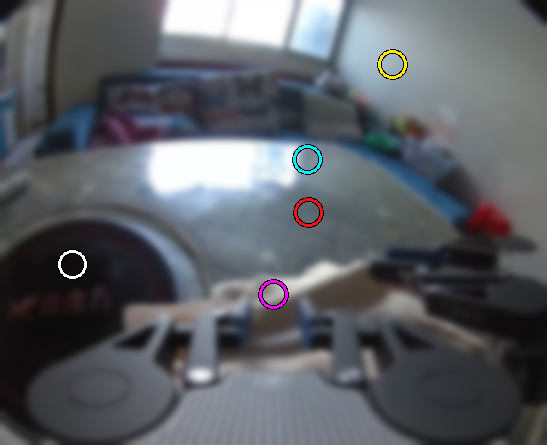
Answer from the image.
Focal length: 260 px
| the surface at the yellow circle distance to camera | 74.1 in |
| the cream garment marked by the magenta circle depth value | 7.0 in |
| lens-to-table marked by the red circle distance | 13.1 in |
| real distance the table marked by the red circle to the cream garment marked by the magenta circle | 7.0 in |
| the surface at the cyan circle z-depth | 19.2 in |
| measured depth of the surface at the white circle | 7.2 in |
